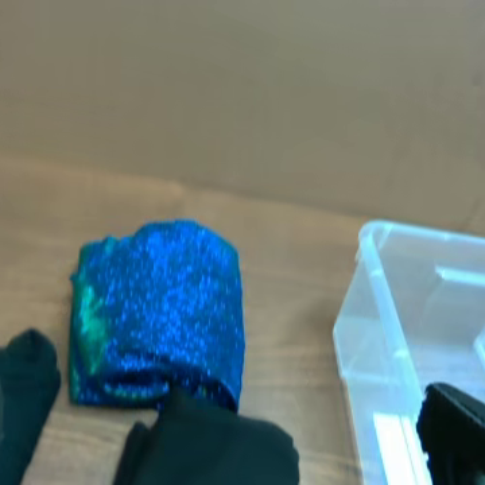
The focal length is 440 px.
Query: After spinning the image half a turn, is the sparkly blue cloth located at x=158, y=295 on the right-hand side?
Result: yes
Query: Is less or more of the sparkly blue cloth located at x=158, y=295 found on the photo's right half than on its left half?
Result: less
